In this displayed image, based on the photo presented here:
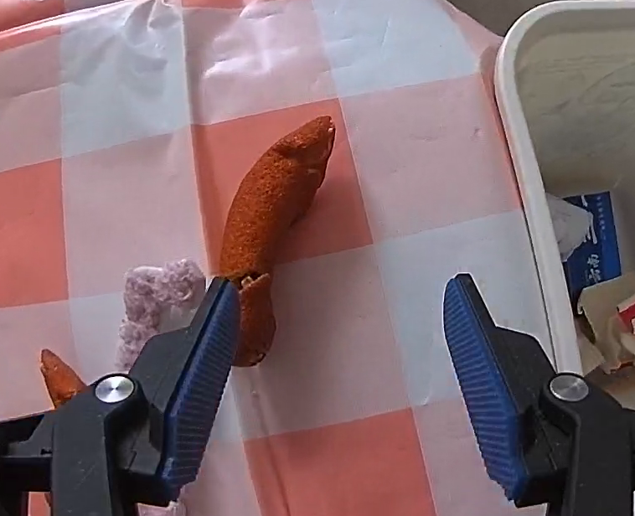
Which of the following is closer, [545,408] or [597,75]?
[545,408]

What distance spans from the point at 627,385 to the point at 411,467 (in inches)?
11.87

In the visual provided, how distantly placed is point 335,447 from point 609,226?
0.34 meters

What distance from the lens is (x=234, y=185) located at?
175mm

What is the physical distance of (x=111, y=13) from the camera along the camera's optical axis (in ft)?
0.62

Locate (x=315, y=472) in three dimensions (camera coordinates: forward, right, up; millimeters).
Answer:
(160, -1, -71)

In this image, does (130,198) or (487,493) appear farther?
(130,198)

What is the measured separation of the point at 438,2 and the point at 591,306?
0.842 ft

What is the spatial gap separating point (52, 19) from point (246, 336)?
16.2 centimetres

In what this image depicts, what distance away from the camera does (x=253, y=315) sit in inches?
5.88

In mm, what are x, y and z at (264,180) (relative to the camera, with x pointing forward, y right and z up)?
(151, -16, 23)

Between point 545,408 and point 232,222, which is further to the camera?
point 232,222

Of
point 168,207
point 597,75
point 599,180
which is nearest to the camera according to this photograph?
point 168,207

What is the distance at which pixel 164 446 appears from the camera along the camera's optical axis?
0.08 meters

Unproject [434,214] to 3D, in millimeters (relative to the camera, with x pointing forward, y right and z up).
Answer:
(171, 39, 14)

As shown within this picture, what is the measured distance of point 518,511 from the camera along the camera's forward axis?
0.15 meters

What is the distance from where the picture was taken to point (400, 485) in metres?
0.16

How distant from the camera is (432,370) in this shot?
0.535ft

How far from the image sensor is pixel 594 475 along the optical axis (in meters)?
0.06

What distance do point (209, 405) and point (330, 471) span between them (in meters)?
0.08

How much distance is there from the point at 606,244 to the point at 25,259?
41.1 centimetres

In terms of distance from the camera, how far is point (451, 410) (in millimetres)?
161

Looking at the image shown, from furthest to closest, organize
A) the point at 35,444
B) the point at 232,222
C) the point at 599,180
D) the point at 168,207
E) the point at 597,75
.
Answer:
the point at 599,180 → the point at 597,75 → the point at 168,207 → the point at 232,222 → the point at 35,444
